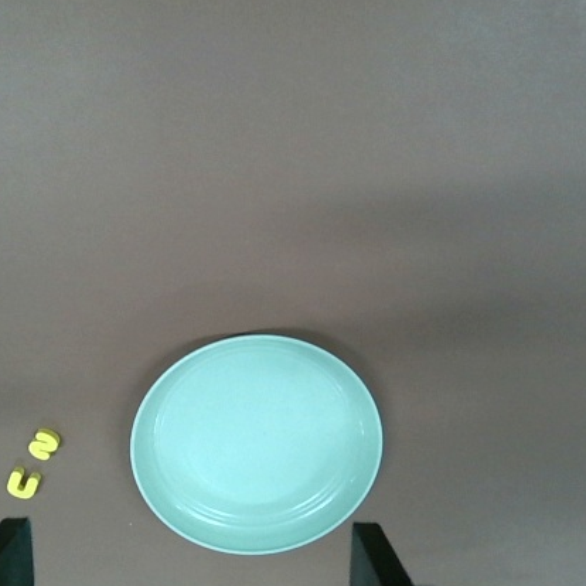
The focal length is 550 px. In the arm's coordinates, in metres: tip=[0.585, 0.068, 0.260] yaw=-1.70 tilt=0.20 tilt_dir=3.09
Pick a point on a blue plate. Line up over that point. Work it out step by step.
Blue plate: at (259, 439)
Going straight down, the gripper lands at: (208, 305)
Gap right in the picture ≈ 0.039 m
Gap up in the picture ≈ -0.114 m
Picture right, in the arm's axes = (cos(yaw), sin(yaw)) = (cos(-1.70), sin(-1.70)) = (-0.129, -0.992)
Picture up, in the arm's axes = (-sin(yaw), cos(yaw)) = (0.992, -0.129)
Move = gap right * picture right + gap up * picture up = 0.039 * (-0.129, -0.992) + (-0.114) * (0.992, -0.129) = (-0.118, -0.024) m
Goal = tip + move = (0.585, 0.068) + (-0.118, -0.024) = (0.467, 0.044) m
Distance to move = sqrt((-0.118)^2 + (-0.024)^2) = 0.120 m
Already lined up (within 0.02 m)? 0.120 >= 0.02, so no
